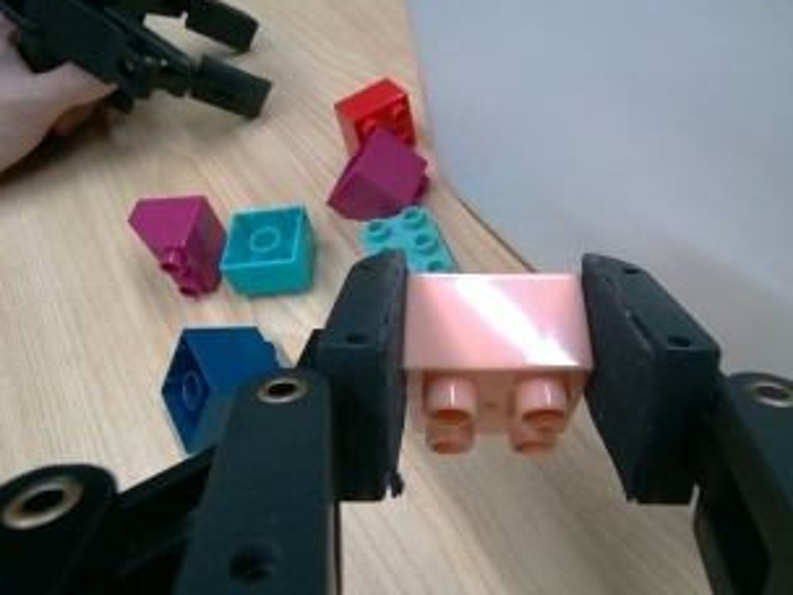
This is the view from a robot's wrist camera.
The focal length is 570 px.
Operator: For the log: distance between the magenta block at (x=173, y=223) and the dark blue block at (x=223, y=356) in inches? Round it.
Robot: 3 inches.
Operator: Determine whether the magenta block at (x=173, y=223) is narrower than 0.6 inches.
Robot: No.
